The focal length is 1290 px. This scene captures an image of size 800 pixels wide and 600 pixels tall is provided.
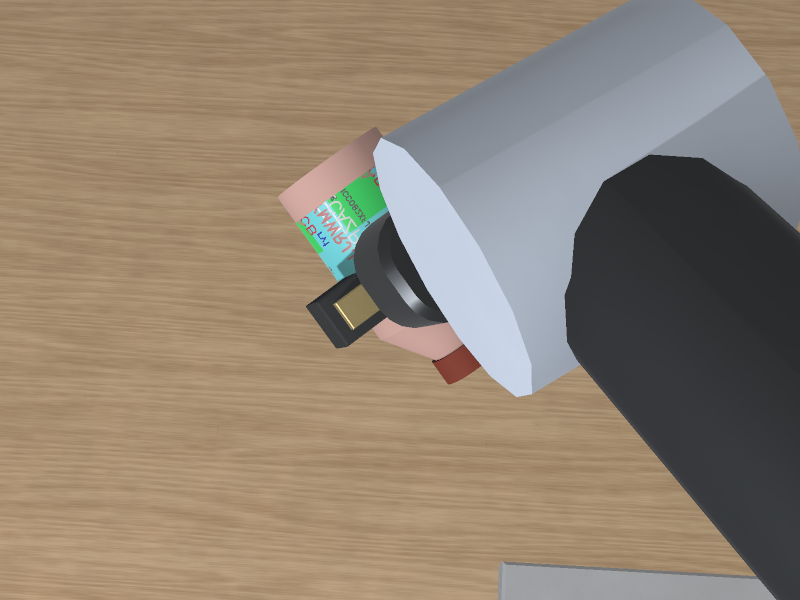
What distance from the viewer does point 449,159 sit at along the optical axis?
13.75 inches

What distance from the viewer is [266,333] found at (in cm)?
162.0

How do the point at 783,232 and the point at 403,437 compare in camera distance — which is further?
the point at 403,437

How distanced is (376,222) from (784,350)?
0.262 metres

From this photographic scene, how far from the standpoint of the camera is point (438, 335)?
0.600 meters

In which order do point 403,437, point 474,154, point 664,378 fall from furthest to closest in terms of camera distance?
point 403,437 > point 474,154 > point 664,378

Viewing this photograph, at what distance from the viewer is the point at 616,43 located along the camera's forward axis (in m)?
0.365

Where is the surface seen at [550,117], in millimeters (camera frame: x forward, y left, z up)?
(351, -41, 50)

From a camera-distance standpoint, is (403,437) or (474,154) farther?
(403,437)

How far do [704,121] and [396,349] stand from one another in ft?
4.176

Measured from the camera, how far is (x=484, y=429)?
158.6cm

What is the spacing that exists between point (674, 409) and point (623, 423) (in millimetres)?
1300

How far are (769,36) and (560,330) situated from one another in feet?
5.023

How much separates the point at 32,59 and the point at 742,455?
1.592m

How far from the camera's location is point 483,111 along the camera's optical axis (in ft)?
1.177

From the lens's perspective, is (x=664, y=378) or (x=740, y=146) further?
(x=740, y=146)

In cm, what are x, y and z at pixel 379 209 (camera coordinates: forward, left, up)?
(58.6, 0.9, 4.1)

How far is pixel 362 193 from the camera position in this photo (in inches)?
23.02

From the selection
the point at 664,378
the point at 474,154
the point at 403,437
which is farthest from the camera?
the point at 403,437

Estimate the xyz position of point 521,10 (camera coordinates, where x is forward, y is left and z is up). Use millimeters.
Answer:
(1771, -167, 399)

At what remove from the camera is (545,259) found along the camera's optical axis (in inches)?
13.51

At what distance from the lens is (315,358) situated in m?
1.611

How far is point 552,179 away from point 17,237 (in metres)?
1.416
